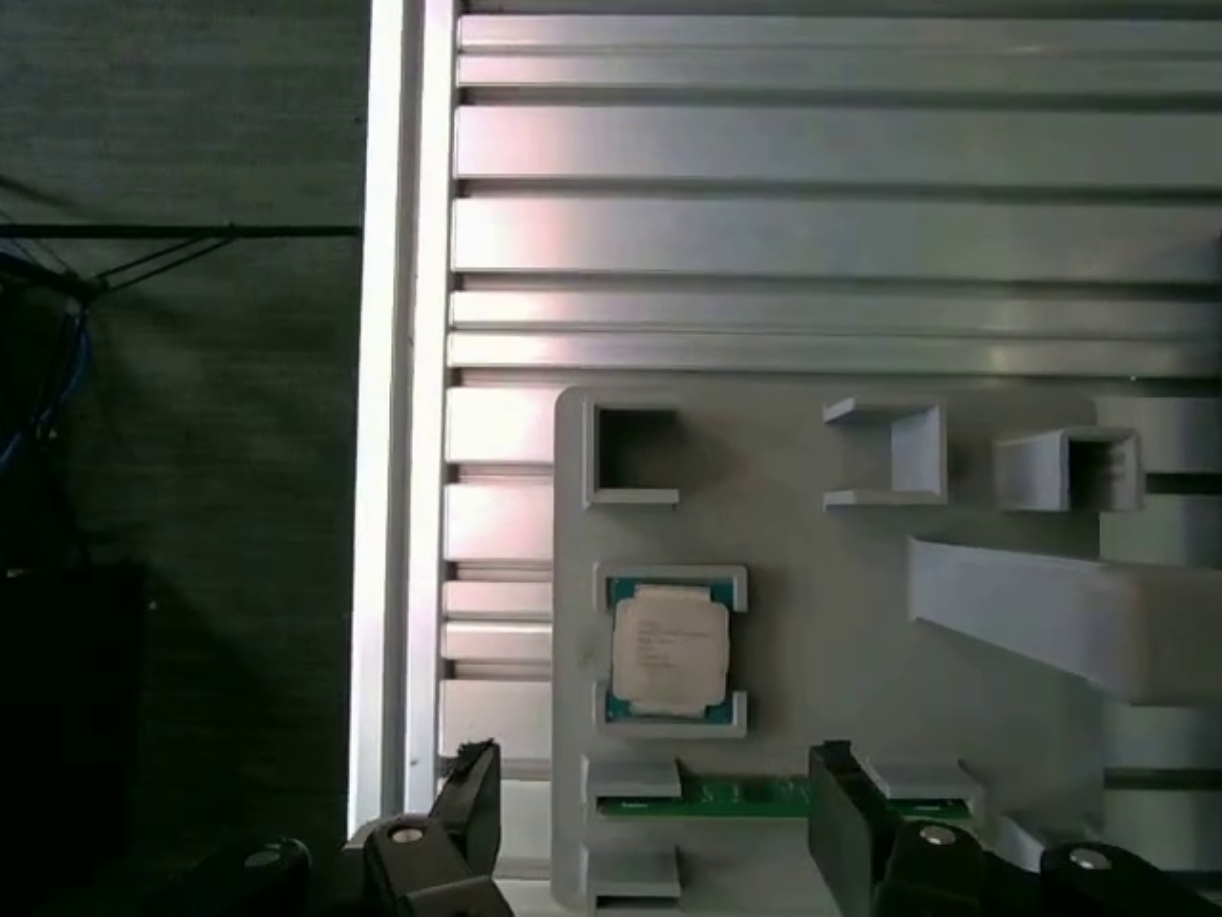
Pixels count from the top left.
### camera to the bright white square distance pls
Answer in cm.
The depth is 28.5 cm.

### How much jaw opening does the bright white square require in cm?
Approximately 4.3 cm.

